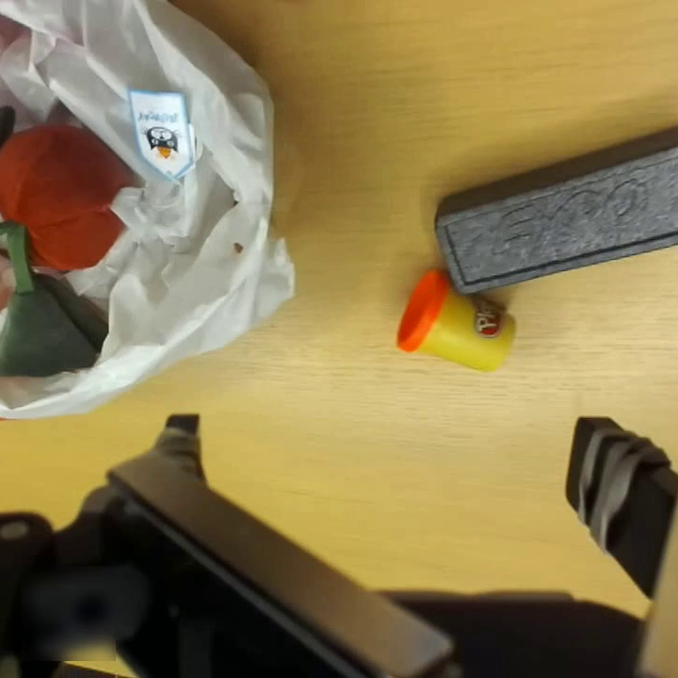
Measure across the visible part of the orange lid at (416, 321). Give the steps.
True size ≈ 5.1 cm
Endpoints: (404, 351), (440, 270)
Size in pixels = √((440 − 404)² + (351 − 270)²) = 89 px
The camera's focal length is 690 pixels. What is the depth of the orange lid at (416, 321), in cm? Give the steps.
Distance = focal length × true size ÷ size in pixels = 690 × 5.1 ÷ 89 = 39.5 cm
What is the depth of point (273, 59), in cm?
38.9
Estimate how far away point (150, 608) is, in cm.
11.4
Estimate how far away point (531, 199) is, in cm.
35.2
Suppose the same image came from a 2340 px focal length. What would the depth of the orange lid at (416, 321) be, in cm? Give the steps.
Distance = focal length × true size ÷ size in pixels = 2340 × 5.1 ÷ 89 = 134.1 cm
